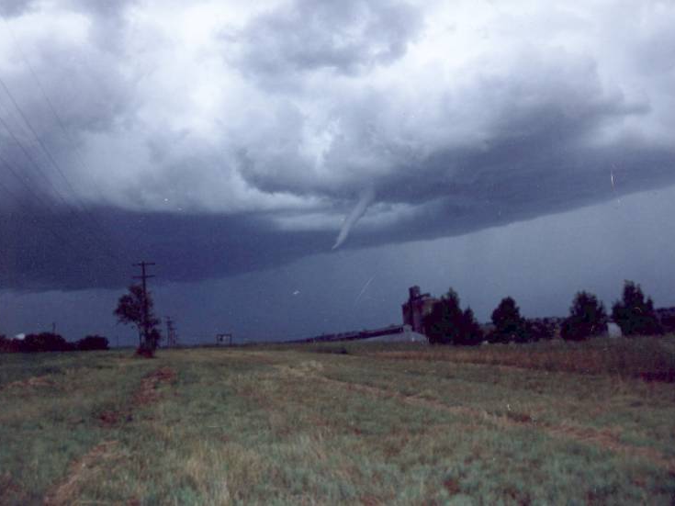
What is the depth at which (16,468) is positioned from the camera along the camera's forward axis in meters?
10.8

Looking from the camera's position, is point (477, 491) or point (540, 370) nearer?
point (477, 491)

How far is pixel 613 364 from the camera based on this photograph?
1149 inches

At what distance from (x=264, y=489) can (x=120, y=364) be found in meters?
49.5

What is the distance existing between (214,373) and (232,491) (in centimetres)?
2725

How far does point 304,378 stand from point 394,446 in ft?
62.8

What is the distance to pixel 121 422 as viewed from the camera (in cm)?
1711

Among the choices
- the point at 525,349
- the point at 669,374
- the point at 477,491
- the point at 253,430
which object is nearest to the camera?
the point at 477,491

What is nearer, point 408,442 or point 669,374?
point 408,442

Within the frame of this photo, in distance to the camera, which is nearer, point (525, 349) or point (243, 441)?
point (243, 441)

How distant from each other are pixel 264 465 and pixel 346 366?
31.4m

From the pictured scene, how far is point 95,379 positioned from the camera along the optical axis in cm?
3403

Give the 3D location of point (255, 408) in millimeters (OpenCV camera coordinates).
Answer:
(-2429, 4621, 18675)

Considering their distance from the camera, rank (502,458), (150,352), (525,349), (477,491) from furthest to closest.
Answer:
1. (150,352)
2. (525,349)
3. (502,458)
4. (477,491)

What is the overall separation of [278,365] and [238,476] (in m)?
35.0

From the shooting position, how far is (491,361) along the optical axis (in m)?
41.8

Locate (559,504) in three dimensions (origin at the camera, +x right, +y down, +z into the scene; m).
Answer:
(2.83, 3.20, 7.93)

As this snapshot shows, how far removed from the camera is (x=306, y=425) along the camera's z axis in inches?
581

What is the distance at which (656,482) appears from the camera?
339 inches

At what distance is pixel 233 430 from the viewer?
47.2 ft

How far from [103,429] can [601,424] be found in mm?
11827

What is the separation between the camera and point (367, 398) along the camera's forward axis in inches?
811

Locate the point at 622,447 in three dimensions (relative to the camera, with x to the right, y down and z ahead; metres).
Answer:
(5.16, 3.53, 11.29)
